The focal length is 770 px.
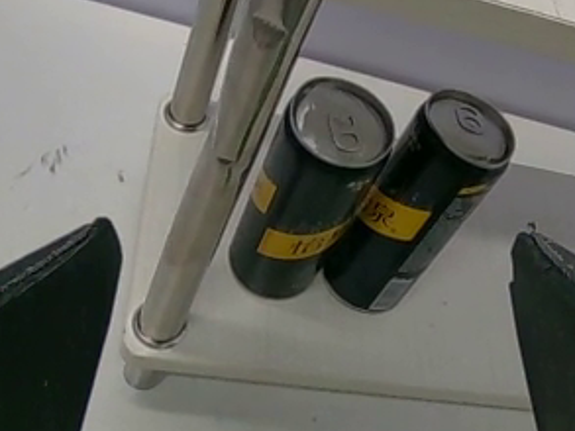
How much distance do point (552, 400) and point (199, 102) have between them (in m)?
0.414

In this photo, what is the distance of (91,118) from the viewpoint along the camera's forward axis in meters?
0.594

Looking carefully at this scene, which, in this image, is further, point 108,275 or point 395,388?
point 395,388

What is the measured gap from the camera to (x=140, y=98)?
619 mm

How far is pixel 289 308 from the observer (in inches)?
18.66

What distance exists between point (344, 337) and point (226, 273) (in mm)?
82

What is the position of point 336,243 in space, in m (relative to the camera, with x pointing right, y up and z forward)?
(0.028, -0.016, 0.438)

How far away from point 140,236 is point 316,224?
0.130 m

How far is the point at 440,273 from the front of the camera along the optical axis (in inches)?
20.67

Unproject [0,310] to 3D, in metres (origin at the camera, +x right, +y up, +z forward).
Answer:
(-0.037, -0.012, 0.104)

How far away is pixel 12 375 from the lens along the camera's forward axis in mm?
108

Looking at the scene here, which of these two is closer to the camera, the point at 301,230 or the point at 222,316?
the point at 301,230

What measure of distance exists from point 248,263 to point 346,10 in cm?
30.8

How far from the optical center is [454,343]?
1.634 feet

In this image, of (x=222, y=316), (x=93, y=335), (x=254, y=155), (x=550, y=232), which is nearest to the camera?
(x=93, y=335)

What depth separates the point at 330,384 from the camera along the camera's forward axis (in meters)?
0.467

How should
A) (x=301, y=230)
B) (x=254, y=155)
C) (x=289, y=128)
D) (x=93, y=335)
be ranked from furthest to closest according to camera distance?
(x=301, y=230)
(x=289, y=128)
(x=254, y=155)
(x=93, y=335)

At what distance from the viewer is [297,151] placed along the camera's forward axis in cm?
36.9

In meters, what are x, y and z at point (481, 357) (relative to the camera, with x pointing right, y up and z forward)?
(0.127, -0.092, 0.499)

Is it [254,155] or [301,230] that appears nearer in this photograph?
[254,155]

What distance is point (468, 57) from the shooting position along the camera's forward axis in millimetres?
701

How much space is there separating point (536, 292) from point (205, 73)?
0.384m

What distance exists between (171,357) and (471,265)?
22.0cm
